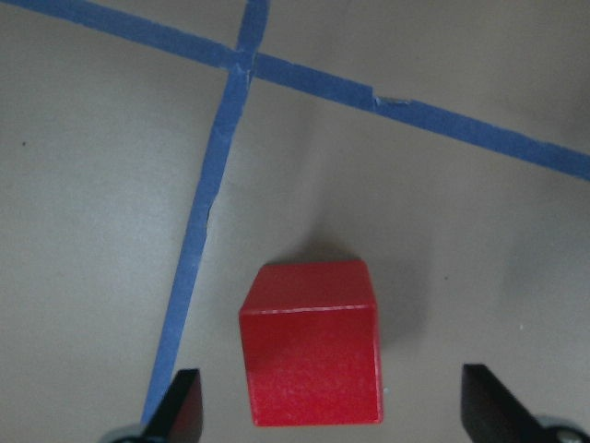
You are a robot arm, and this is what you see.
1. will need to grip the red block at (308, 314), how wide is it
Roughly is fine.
5 centimeters
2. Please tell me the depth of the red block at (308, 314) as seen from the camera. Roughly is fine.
15 centimeters
